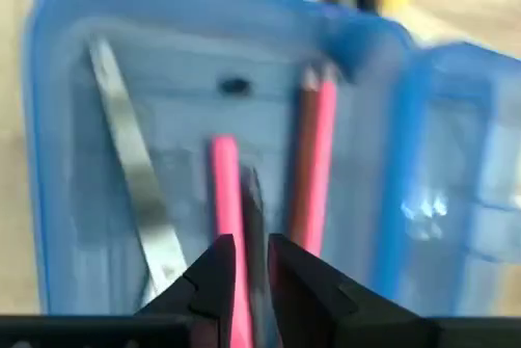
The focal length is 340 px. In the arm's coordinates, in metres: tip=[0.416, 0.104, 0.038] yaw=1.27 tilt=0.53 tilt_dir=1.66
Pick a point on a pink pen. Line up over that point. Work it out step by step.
Pink pen: pixel (225, 171)
Going straight down, the gripper lands at: (203, 220)
Error right in the picture ≈ 0.007 m
Error up in the picture ≈ 0.020 m
Picture right, in the arm's axes = (cos(yaw), sin(yaw)) = (cos(1.27), sin(1.27)) = (0.296, 0.955)
Picture up, in the arm's axes = (-sin(yaw), cos(yaw)) = (-0.955, 0.296)
Move = error right × picture right + error up × picture up = 0.007 × (0.296, 0.955) + 0.020 × (-0.955, 0.296) = (-0.017, 0.013) m
Goal = tip + move = (0.416, 0.104) + (-0.017, 0.013) = (0.399, 0.117) m
Distance to move = √((-0.017)² + 0.013²) = 0.021 m
Lined up to begin with (within 0.02 m)? 0.021 ≥ 0.02, so no
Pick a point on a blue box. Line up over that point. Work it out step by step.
Blue box: pixel (55, 156)
Going straight down, the gripper lands at: (203, 220)
Error right in the picture ≈ -0.054 m
Error up in the picture ≈ 0.027 m
Picture right, in the arm's axes = (cos(yaw), sin(yaw)) = (cos(1.27), sin(1.27)) = (0.296, 0.955)
Picture up, in the arm's axes = (-sin(yaw), cos(yaw)) = (-0.955, 0.296)
Move = error right × picture right + error up × picture up = -0.054 × (0.296, 0.955) + 0.027 × (-0.955, 0.296) = (-0.042, -0.044) m
Goal = tip + move = (0.416, 0.104) + (-0.042, -0.044) = (0.374, 0.060) m
Distance to move = √((-0.042)² + (-0.044)²) = 0.061 m
Lined up to begin with (within 0.02 m)? 0.061 ≥ 0.02, so no
